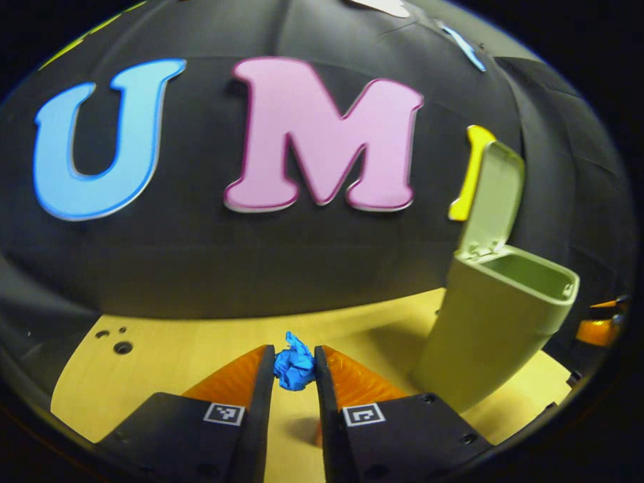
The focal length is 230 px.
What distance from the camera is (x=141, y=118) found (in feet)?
0.747

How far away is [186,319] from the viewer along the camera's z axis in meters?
0.460

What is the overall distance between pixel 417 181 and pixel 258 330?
51.8 cm

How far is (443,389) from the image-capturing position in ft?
0.831

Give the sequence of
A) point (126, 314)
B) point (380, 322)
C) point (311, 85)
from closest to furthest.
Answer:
point (311, 85), point (126, 314), point (380, 322)

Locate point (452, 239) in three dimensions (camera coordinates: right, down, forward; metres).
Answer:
(0.356, -0.011, 0.545)

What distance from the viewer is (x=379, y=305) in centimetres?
63.6

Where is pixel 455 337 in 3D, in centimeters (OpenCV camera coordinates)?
(19.6, 14.8, 25.6)

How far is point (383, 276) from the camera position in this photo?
1.738 feet

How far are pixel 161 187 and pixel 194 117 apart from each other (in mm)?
142

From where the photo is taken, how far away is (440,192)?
18.35 inches

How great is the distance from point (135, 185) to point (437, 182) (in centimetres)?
59.3

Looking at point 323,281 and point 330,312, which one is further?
point 330,312

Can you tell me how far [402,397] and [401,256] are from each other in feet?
1.538

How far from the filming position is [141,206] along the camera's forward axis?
0.955 feet

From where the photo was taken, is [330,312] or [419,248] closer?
[419,248]

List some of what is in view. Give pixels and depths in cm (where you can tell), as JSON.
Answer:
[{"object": "wooden desktop", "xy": [170, 356], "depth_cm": 33.7}, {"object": "blue crumpled paper", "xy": [294, 364], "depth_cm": 11.3}, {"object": "pale green garbage bin", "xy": [493, 320]}]

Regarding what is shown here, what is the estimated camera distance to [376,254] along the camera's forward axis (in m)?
0.490
